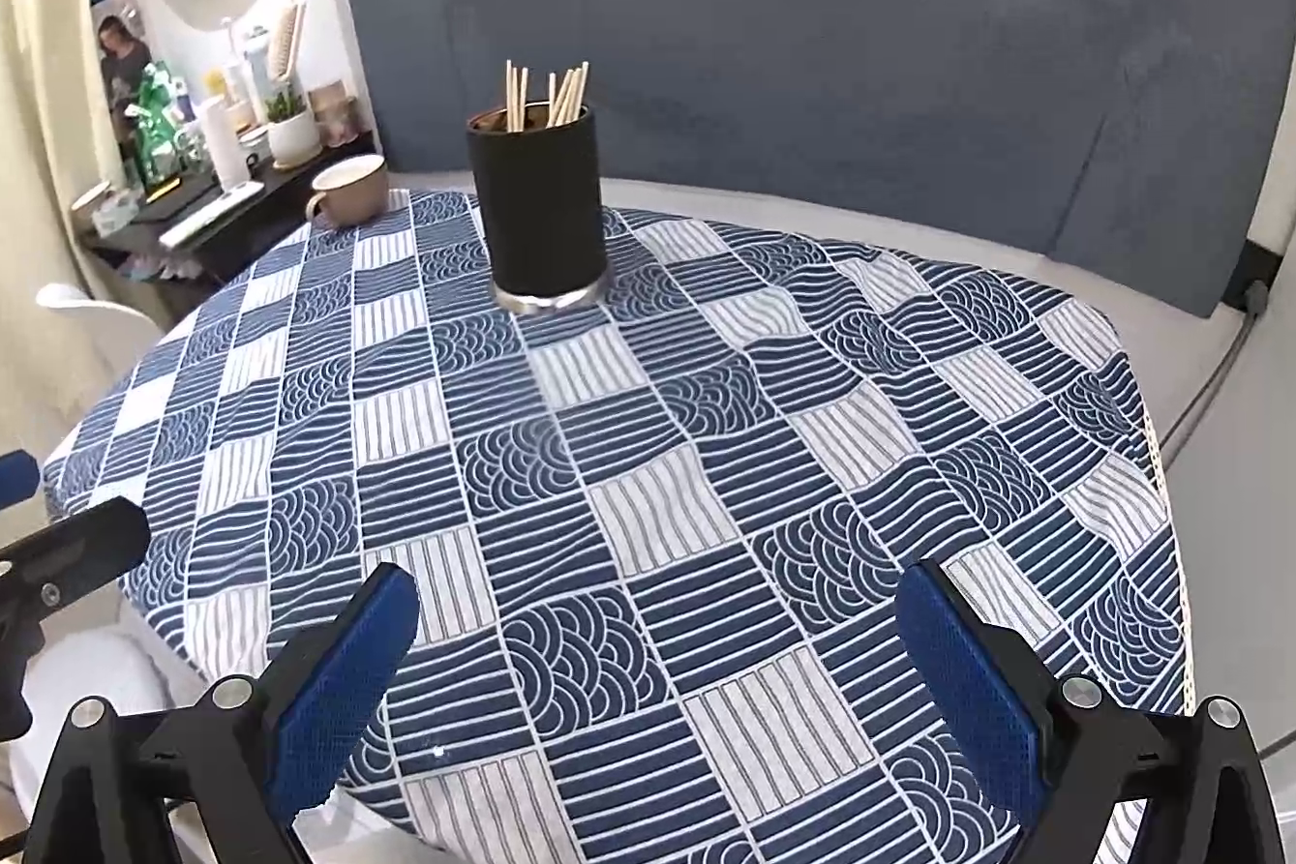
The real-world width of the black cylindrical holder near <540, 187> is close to 9.9 centimetres.
